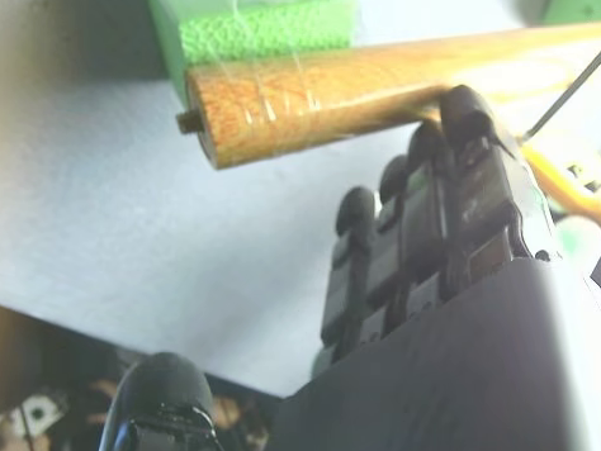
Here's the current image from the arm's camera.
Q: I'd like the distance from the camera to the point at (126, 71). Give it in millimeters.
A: about 206 mm
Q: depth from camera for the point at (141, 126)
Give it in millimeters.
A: about 225 mm
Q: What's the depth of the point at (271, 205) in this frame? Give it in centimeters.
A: about 29.8 cm
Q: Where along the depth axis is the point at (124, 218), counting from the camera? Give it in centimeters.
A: about 25.9 cm
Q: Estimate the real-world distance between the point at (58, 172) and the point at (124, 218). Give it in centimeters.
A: about 4.3 cm
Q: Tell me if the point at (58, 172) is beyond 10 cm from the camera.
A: yes
